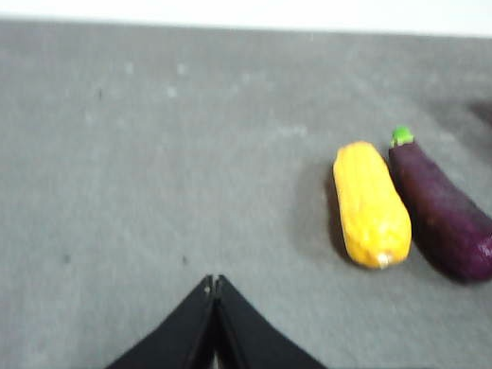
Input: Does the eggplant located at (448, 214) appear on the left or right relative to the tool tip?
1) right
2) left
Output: 1
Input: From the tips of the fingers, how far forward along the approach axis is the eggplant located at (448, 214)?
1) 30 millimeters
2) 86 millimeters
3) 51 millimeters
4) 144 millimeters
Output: 4
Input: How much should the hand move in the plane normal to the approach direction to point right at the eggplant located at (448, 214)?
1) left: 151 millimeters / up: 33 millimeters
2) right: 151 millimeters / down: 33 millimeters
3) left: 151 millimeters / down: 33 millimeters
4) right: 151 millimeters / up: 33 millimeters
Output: 2
